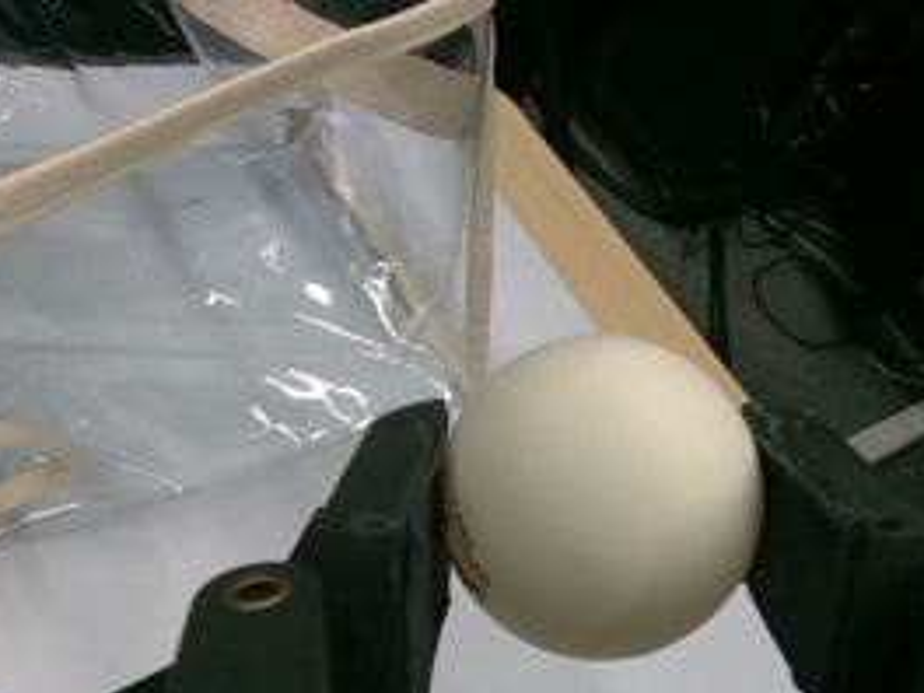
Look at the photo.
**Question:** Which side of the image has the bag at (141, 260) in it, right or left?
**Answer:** left

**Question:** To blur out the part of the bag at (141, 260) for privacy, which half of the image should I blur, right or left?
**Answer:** left

